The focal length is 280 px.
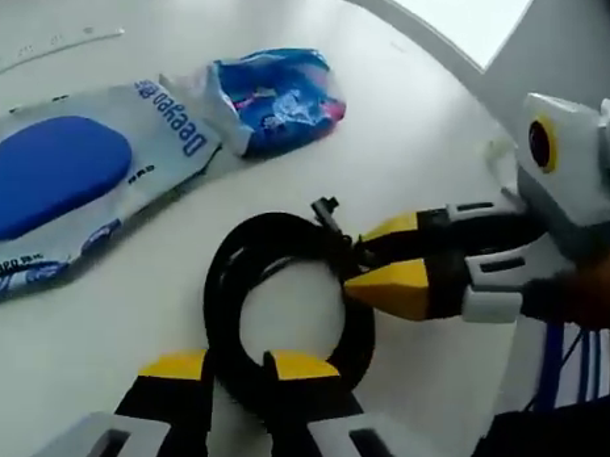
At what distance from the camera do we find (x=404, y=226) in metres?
0.170

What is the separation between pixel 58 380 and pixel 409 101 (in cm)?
48.2

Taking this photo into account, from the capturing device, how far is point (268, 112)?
0.628 feet

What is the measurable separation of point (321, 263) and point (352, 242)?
0.096ft

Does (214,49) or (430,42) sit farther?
(430,42)

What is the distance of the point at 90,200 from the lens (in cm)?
12.5

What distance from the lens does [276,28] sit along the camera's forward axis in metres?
0.330

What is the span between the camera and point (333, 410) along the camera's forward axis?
6.8cm

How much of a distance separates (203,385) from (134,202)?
11.3 cm

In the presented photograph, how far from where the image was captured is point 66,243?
0.110m

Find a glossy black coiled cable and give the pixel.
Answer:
(278, 307)

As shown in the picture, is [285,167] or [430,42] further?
[430,42]

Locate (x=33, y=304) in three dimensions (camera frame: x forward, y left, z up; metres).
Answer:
(0.089, 0.138, -0.043)

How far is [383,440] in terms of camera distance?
53mm

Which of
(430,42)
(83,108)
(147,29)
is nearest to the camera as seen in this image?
(83,108)

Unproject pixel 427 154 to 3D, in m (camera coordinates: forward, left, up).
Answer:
(0.306, -0.152, 0.086)

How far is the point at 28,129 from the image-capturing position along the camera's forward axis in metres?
0.116

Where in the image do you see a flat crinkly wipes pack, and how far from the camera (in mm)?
(54, 183), 113 mm

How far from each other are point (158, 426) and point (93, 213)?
12.6cm

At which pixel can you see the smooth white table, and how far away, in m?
[396,97], 0.353 m
